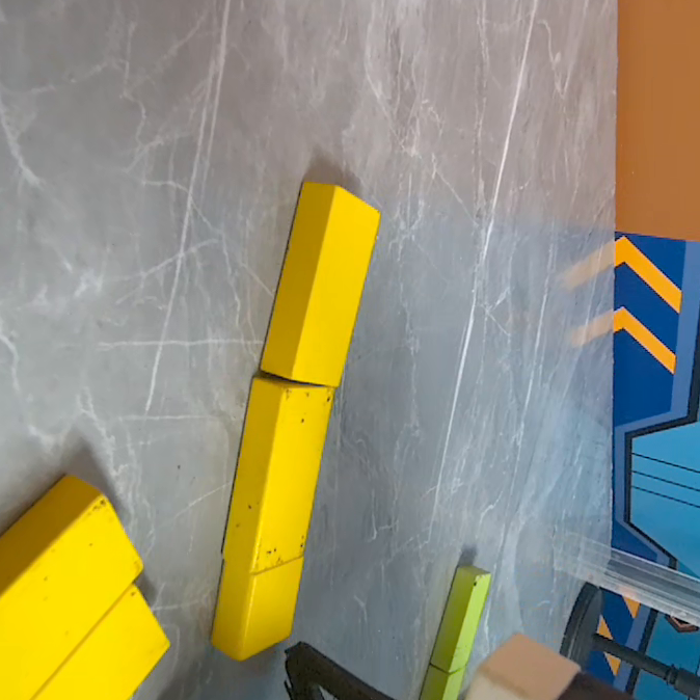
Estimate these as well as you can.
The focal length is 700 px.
**Judging by the image, how wide do you think the yellow brick located at (x=329, y=248) is? A rough figure will do.**
Approximately 3 centimeters

**Distance of the small block located at (x=261, y=594) from the lens? A rough figure will do.**
Approximately 24 centimeters

